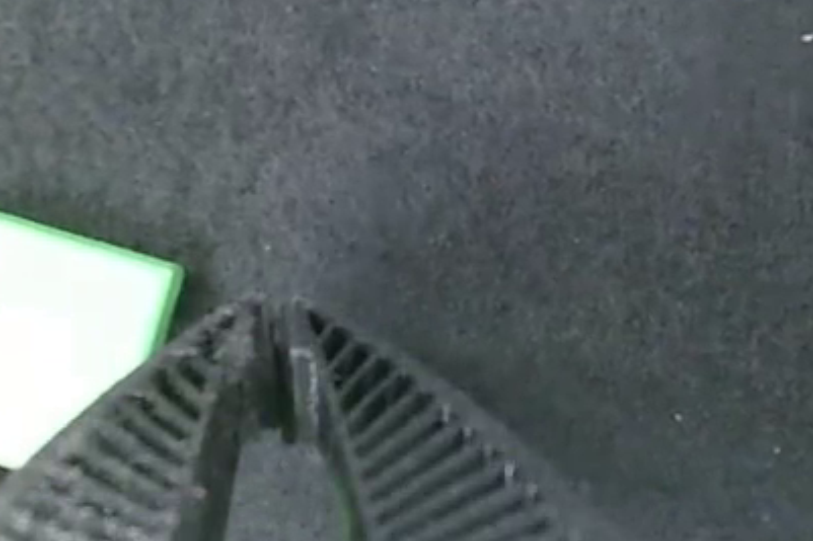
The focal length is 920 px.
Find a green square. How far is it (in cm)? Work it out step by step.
Pixel: (37, 327)
Edges: (1, 464), (69, 233)
Size in pixels = sqrt((69 - 1)^2 + (464 - 233)^2) = 241 px
Actual size ≈ 3.5 cm
Depth = focal length * actual size / size in pixels = 920 * 3.5 / 241 = 13.4 cm
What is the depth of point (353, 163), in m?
0.14
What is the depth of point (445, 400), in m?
0.10
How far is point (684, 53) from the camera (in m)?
0.14
